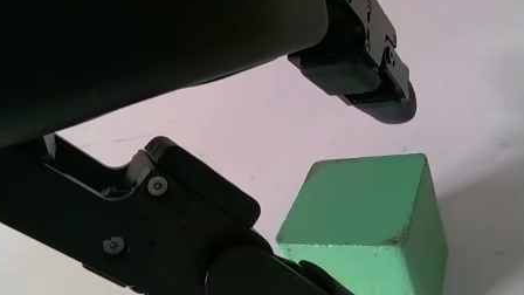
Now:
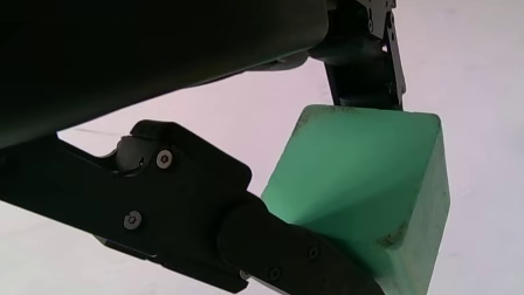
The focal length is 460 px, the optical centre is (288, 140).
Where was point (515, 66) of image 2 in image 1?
out of view
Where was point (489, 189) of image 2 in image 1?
out of view
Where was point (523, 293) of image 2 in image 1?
out of view
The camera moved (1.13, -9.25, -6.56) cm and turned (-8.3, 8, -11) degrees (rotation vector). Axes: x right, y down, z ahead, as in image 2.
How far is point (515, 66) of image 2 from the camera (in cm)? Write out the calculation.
In image 1: out of view, so can't triangulate
Depth by eye ≈ 40.1 cm
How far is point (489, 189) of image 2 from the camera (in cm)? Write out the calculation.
In image 1: out of view, so can't triangulate
Depth by eye ≈ 31.6 cm
